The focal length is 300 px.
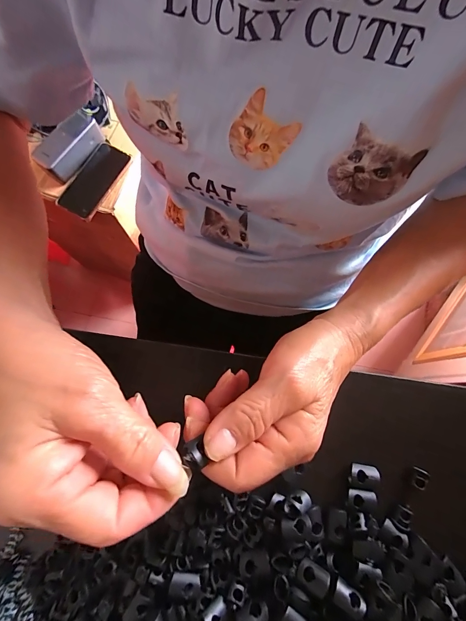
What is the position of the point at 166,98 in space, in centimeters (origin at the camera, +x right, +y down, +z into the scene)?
(-4.4, -14.2, 20.3)

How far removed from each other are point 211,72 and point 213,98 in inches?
0.52

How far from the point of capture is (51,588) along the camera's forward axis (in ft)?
0.665

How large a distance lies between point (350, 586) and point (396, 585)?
0.030m

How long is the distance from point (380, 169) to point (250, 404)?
0.546ft

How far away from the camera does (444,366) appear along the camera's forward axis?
0.682m

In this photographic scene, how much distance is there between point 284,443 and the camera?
0.162 metres

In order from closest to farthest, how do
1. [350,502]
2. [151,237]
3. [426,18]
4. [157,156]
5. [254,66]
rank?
[426,18] → [254,66] → [350,502] → [157,156] → [151,237]

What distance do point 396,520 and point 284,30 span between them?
32.0cm

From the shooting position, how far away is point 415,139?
0.584 ft

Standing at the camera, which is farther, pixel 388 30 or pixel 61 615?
pixel 61 615

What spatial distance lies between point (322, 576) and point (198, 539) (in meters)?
0.083

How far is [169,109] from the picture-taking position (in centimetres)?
20.6

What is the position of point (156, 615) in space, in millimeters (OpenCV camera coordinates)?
(-47, 190, 190)

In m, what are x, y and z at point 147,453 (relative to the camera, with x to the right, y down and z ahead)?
(-0.040, 0.067, 0.142)

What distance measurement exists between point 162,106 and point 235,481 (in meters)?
0.238

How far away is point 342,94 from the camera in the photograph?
0.181m

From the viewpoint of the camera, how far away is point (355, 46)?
169mm

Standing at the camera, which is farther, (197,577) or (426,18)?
(197,577)

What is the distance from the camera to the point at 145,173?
1.222 feet

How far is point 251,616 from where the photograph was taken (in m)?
0.189

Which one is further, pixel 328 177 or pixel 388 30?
pixel 328 177

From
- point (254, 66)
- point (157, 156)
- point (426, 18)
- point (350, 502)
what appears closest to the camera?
point (426, 18)
